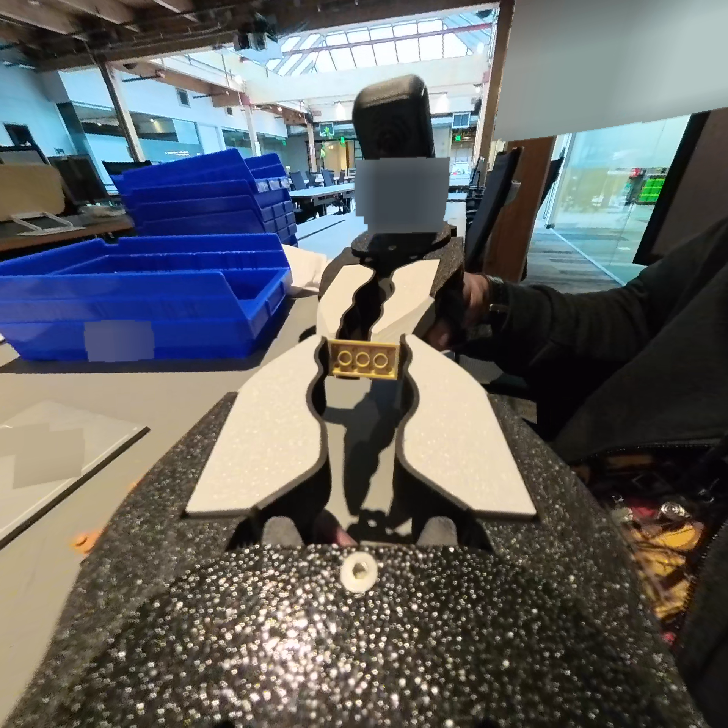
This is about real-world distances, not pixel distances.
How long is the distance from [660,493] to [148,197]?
2.788 feet

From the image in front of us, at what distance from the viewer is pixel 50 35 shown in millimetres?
4972

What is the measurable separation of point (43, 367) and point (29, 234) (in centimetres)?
163.0

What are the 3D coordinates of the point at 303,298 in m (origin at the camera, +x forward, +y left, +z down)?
(0.515, 0.101, -0.111)

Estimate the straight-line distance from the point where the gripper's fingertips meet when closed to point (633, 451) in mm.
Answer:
190

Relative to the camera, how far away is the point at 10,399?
0.297m

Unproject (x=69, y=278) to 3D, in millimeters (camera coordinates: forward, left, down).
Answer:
(290, 280, -81)

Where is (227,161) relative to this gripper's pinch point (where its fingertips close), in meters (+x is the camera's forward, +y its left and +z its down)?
(0.425, 0.252, -0.365)

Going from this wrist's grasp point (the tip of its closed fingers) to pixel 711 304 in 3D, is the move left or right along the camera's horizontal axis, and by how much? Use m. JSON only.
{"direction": "right", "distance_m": 0.222}

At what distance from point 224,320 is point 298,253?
27.9cm

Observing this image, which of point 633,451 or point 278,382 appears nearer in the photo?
point 278,382

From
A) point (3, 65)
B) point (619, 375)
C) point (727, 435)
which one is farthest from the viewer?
point (3, 65)

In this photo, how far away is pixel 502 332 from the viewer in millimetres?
270

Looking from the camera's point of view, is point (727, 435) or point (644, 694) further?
point (727, 435)

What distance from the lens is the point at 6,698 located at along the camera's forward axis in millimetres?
125

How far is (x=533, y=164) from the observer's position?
4.216 ft

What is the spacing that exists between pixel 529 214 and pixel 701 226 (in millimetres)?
912

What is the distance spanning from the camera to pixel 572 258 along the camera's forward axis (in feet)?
12.067

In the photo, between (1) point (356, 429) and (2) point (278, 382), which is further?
(1) point (356, 429)

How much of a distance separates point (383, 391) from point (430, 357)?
0.186 meters

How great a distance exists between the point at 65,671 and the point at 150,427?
258mm

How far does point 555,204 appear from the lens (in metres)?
4.773

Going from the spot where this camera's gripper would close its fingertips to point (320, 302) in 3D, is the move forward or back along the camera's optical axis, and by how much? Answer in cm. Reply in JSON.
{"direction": "forward", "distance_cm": 4.3}

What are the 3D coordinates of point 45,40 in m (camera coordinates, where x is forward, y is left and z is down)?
(4.971, 5.181, -5.267)

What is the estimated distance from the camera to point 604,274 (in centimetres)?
314.4

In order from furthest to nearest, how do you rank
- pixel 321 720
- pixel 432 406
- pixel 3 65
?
1. pixel 3 65
2. pixel 432 406
3. pixel 321 720

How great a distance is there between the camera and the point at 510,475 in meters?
0.069
